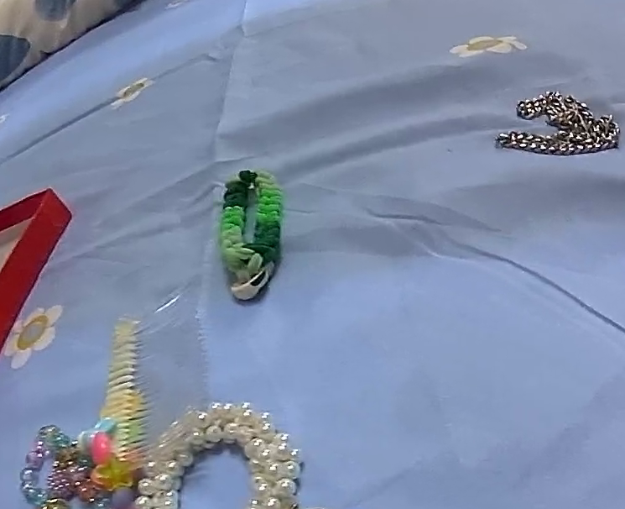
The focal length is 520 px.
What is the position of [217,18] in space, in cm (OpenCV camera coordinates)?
(-9.6, -27.6, 54.3)

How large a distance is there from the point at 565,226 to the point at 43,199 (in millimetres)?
335

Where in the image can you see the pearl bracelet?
[236,488]

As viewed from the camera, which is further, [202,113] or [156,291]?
[202,113]

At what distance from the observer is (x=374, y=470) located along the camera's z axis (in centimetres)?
14.5

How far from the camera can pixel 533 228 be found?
0.643 ft

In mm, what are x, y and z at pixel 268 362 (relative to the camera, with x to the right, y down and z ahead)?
(-17, 40, 190)

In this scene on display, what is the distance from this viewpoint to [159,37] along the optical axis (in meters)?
0.58

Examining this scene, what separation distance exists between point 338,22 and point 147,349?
1.076 feet

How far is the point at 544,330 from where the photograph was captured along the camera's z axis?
0.531 ft

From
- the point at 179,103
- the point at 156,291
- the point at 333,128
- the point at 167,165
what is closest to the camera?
the point at 156,291

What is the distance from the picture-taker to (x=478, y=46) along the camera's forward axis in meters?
0.32

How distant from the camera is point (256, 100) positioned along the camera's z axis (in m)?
0.35

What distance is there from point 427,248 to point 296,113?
0.495 ft

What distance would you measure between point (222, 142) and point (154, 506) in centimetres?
23.4

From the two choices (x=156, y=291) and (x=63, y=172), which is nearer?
(x=156, y=291)

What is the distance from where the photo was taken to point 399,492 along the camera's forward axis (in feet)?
0.45

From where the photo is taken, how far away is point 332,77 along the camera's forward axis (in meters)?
0.34
